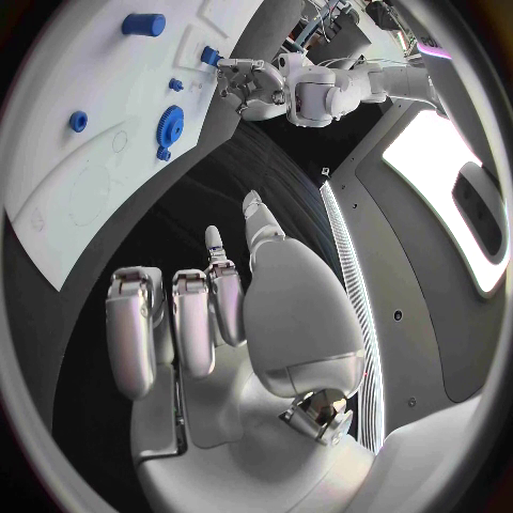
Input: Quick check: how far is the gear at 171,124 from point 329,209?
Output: 2.65 m.
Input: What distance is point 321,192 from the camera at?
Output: 2.70 m.
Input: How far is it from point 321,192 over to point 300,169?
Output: 0.58 m.
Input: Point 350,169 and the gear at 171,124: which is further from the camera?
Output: Point 350,169.
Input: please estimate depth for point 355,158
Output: 2.08 m.
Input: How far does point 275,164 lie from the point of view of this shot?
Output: 1.93 m.
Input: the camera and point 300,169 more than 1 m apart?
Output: Yes.
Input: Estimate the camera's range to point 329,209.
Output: 2.30 m.
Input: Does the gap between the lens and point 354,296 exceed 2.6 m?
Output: No.
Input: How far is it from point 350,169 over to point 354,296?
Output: 1.99 m.
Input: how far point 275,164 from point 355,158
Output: 1.67 m.
